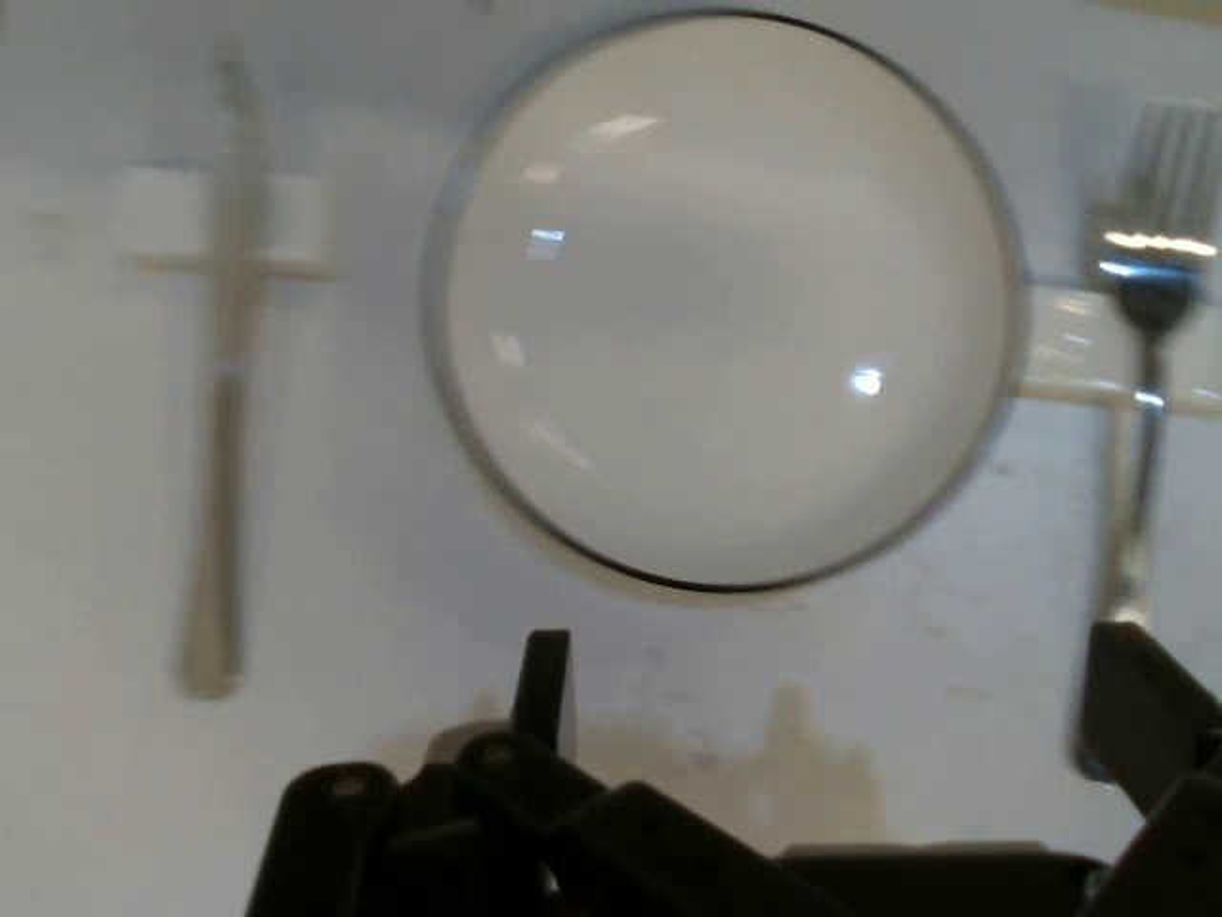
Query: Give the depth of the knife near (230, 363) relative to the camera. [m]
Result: About 0.409 m from the camera.
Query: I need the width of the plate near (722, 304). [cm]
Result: It measures about 19.1 cm.
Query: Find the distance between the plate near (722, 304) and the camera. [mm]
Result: About 389 mm from the camera.
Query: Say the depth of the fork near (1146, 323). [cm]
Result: About 36.5 cm.
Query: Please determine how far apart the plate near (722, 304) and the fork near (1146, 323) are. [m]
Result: Close to 0.133 m.
